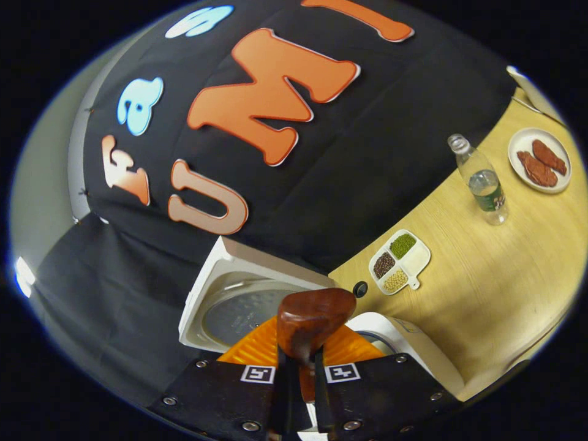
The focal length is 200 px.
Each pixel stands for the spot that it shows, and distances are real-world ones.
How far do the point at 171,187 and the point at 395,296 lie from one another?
718 millimetres

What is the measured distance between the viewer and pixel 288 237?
638 mm

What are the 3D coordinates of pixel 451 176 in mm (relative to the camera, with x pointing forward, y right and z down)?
(397, 431, -142)

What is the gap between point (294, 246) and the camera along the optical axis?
66.7 cm

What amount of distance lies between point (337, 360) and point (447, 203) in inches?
19.46

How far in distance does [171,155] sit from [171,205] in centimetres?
20.6

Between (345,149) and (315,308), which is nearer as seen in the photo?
(315,308)

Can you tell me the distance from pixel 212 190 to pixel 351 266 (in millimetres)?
518

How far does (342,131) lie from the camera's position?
40.2 cm

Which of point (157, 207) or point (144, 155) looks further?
point (157, 207)

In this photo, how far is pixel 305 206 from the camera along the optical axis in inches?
21.95

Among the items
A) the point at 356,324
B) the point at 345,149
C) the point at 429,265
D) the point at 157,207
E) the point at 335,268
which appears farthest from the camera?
the point at 335,268

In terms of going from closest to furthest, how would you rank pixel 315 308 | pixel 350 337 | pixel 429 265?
pixel 315 308, pixel 350 337, pixel 429 265

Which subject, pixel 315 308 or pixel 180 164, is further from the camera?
pixel 180 164

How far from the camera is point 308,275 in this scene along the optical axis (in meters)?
0.218

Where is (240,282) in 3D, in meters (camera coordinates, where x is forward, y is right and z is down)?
(0.192, -0.057, 0.074)

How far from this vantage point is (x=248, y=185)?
519 mm

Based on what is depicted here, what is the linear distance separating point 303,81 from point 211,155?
12.23 inches

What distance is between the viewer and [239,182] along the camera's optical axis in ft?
1.686

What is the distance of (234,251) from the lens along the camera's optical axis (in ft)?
0.560

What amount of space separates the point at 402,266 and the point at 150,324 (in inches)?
38.56

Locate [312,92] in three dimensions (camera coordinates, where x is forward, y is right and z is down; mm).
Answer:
(342, 39, -319)

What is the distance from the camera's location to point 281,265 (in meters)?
0.201
